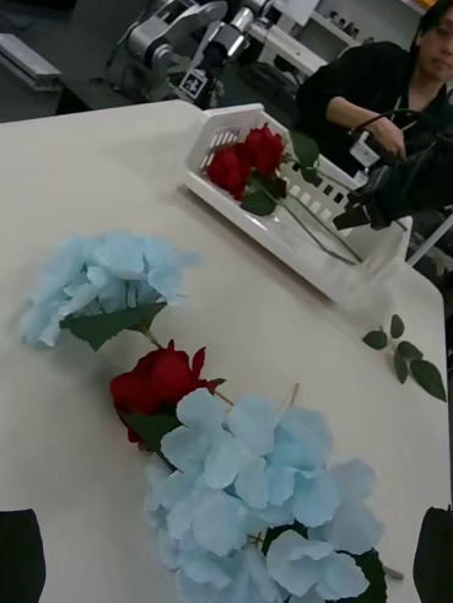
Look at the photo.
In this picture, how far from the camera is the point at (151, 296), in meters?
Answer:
It's roughly 0.386 meters from the lens.
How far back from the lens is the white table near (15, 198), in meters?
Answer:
It's roughly 0.528 meters from the lens.
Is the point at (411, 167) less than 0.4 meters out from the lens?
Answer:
no
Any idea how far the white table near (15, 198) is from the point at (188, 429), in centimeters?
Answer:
roughly 35.0 centimeters
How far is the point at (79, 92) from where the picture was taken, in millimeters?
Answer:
2253 millimeters or so.
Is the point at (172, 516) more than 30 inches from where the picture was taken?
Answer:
no
